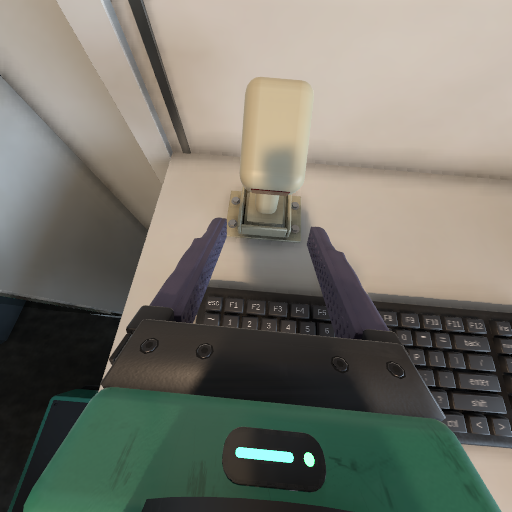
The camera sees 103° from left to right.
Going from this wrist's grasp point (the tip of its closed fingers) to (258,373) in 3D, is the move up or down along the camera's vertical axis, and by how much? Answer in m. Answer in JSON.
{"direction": "down", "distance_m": 0.050}

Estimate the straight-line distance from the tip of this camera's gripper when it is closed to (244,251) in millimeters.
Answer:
122

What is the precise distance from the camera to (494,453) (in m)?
0.21

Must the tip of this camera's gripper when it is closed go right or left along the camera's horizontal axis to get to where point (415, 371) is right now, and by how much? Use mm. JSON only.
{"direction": "right", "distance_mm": 34}

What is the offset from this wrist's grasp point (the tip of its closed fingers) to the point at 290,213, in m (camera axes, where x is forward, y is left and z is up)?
(0.114, -0.038, 0.039)

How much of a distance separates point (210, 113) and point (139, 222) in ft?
1.74

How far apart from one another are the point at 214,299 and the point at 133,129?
0.917 ft

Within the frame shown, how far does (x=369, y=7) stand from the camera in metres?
0.18

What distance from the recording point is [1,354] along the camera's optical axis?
97.6 centimetres

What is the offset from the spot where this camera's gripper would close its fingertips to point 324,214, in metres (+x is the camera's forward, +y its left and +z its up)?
(0.145, -0.095, 0.044)

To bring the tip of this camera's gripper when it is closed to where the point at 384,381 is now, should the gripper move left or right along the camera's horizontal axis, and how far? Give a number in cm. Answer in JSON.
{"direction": "right", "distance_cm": 2.3}

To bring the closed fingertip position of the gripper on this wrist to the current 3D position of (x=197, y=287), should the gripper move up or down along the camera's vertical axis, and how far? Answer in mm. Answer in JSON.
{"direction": "down", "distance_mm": 34}

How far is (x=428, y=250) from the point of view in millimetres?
295

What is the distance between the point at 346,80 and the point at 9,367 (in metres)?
1.62

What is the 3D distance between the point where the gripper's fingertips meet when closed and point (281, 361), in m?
0.12

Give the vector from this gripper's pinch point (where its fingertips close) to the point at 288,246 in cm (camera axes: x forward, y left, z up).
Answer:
(12.4, -3.7, -0.6)

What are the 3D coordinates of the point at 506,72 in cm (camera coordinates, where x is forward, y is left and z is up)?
(21.9, -26.9, 19.7)

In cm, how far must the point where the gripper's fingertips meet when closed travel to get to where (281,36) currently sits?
20.7

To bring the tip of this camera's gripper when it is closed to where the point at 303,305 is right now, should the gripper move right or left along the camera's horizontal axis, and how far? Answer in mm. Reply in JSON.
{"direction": "right", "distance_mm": 45}

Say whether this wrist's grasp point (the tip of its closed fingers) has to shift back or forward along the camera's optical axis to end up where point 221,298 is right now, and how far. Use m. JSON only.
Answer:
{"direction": "forward", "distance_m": 0.069}
